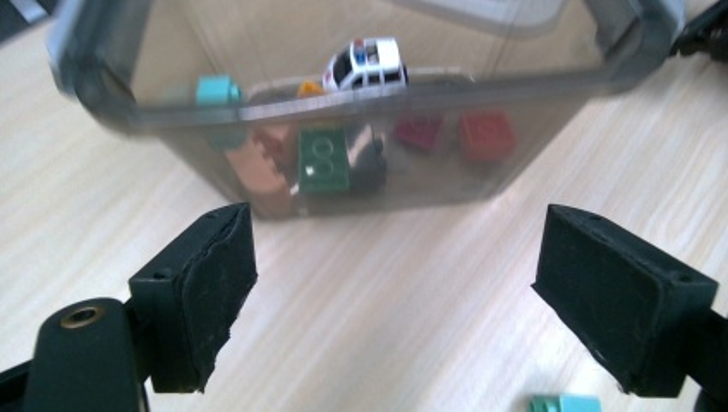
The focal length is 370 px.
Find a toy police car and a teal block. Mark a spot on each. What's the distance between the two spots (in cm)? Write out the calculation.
Toy police car: pixel (368, 66), depth ~ 26.2 cm
Teal block: pixel (321, 141), depth ~ 16.6 cm
Gap in the image plane ~ 7.3 cm
Depth gap = 26.2 - 16.6 = 9.6 cm
Distance = sqrt(gap in the image plane**2 + depth gap**2) = sqrt(7.3**2 + 9.6**2) = 12.1 cm
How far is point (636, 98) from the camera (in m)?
0.298
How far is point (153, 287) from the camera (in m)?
0.063
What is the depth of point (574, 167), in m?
0.271
